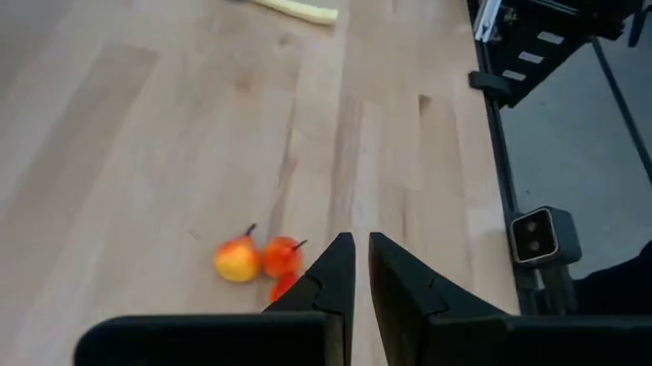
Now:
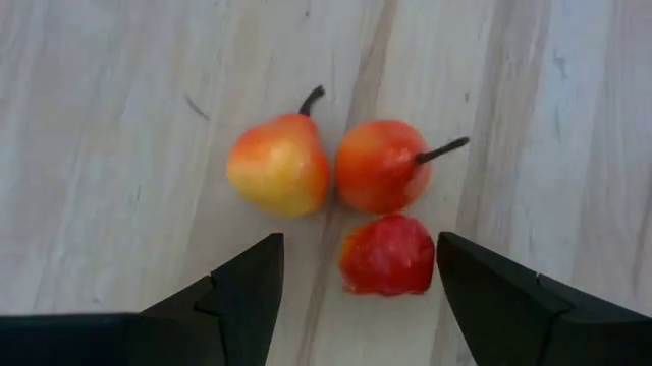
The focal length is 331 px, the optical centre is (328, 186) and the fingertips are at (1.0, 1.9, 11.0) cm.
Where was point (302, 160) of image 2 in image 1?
[247, 253]
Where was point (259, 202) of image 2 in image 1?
[228, 275]
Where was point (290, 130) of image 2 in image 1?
[242, 242]
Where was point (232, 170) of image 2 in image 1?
[216, 260]
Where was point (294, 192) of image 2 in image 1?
[244, 267]
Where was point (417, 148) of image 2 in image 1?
[293, 246]
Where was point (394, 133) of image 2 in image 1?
[286, 241]
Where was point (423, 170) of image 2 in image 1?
[296, 253]
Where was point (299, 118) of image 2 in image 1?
[245, 237]
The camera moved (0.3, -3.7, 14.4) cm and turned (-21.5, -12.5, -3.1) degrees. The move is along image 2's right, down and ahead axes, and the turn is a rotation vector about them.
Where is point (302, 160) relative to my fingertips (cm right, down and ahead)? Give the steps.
Same point in image 1: (247, 253)
Lens distortion: small
With the camera's turn undone = (247, 253) rotated by (21.5, 12.5, 3.1) degrees = (322, 124)
Disparity in y = 124 - 160 = -36 px
Pixels from centre = 124 - 186 = -62 px
Depth = (focal length * move down - pixels from centre * move ahead) / disparity = (331 * (-3.7) - (-62) * 14.4) / (-36) = (-1224.7 - (-892.8)) / (-36) = -331.9 / (-36) = 9.2 cm
Right of the camera = (x - centre x) * depth / focal length = (302 - 328) * 9.2 / 331 = -0.7 cm
Down from the camera = (y - centre y) * depth / focal length = (160 - 186) * 9.2 / 331 = -0.7 cm
From the fingertips = (right, down, depth) - fingertips = (-0.7, -0.7, 9.2) - (1.0, 1.9, 11.0) = (-1.7, -2.6, -1.8) cm
Between the fingers? no
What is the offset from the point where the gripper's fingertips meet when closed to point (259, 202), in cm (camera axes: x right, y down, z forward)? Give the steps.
Same point in image 1: (228, 275)
Lens distortion: small
With the camera's turn undone = (228, 275) rotated by (21.5, 12.5, 3.1) degrees = (304, 144)
Disparity in y = 144 - 202 = -58 px
Pixels from centre = 144 - 186 = -42 px
Depth = (focal length * move down - pixels from centre * move ahead) / disparity = (331 * (-3.7) - (-42) * 14.4) / (-58) = (-1224.7 - (-604.8)) / (-58) = -619.9 / (-58) = 10.7 cm
Right of the camera = (x - centre x) * depth / focal length = (259 - 328) * 10.7 / 331 = -2.2 cm
Down from the camera = (y - centre y) * depth / focal length = (202 - 186) * 10.7 / 331 = 0.5 cm
From the fingertips = (right, down, depth) - fingertips = (-2.2, 0.5, 10.7) - (1.0, 1.9, 11.0) = (-3.2, -1.4, -0.3) cm
Between the fingers? maybe
